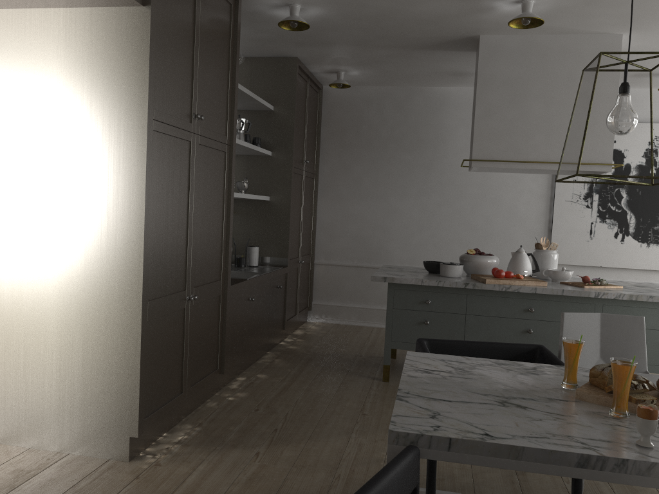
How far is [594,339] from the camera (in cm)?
252

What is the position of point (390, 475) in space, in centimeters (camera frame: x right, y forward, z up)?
(13, 123, -49)

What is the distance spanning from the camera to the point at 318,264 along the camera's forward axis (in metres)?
5.79

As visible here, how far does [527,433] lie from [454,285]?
7.17ft

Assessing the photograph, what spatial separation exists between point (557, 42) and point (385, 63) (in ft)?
4.65

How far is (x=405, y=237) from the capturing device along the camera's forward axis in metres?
5.62

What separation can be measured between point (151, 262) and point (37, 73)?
944mm

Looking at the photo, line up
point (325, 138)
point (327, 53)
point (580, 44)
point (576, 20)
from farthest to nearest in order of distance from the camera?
1. point (325, 138)
2. point (327, 53)
3. point (580, 44)
4. point (576, 20)

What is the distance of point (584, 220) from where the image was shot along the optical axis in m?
5.26

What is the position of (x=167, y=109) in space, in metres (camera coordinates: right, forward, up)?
(-0.74, 2.60, 0.63)

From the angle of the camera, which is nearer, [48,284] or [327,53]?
[48,284]

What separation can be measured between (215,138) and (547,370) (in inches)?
81.2

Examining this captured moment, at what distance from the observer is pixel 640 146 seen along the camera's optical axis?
16.9 feet

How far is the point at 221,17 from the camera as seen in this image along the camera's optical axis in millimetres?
3142

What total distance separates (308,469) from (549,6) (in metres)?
2.84

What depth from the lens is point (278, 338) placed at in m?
4.78

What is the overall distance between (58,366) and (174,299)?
1.90 feet

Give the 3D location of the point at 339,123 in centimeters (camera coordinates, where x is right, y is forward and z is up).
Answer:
(10, 568, 123)

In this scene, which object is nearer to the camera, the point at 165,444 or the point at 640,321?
the point at 640,321

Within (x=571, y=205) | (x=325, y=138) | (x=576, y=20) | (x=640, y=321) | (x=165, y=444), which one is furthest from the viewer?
(x=325, y=138)

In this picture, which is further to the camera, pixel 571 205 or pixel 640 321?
pixel 571 205

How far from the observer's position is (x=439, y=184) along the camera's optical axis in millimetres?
5529

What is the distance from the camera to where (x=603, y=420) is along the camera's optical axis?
1602 mm
